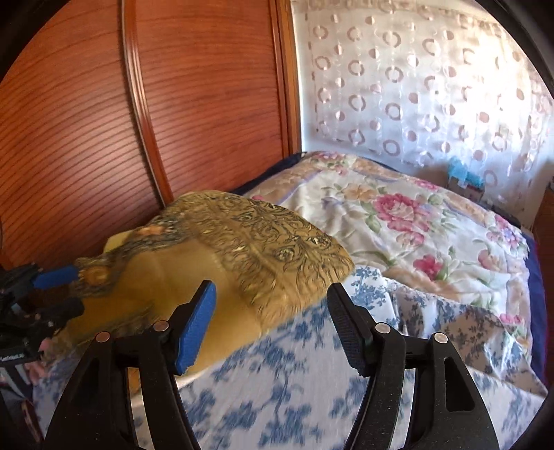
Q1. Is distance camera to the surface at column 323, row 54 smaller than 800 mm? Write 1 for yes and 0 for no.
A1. 0

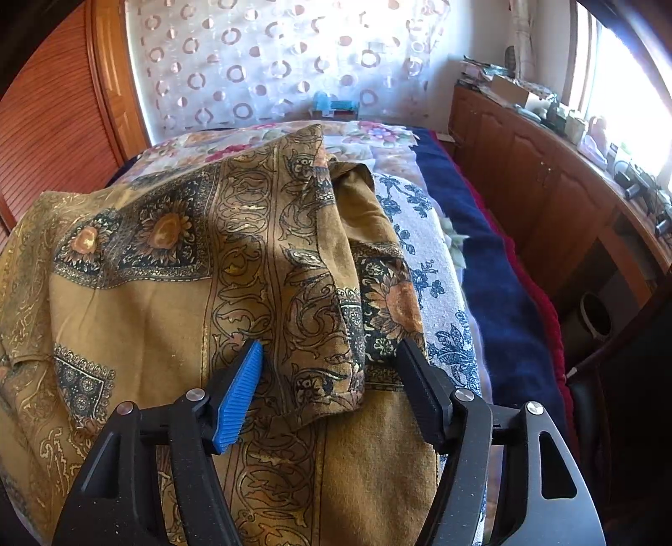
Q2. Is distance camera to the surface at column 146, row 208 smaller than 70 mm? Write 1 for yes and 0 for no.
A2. 0

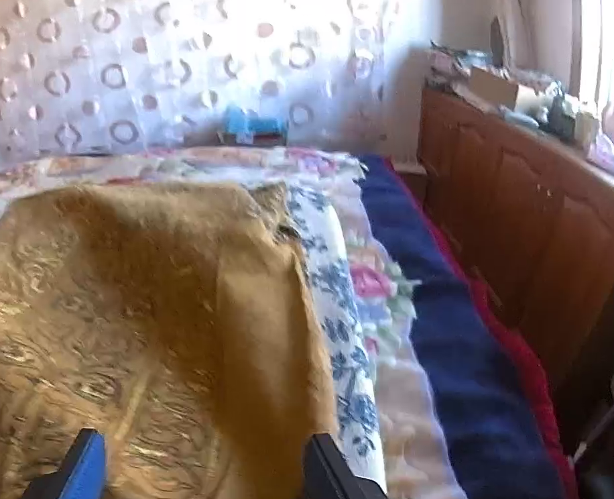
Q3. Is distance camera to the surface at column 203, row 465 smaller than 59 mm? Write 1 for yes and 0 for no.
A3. 0

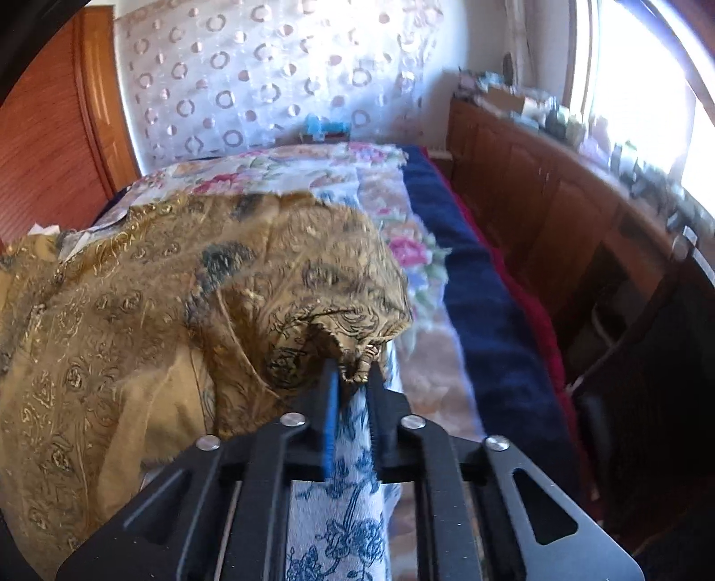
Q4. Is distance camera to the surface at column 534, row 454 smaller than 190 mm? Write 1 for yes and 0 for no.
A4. 0

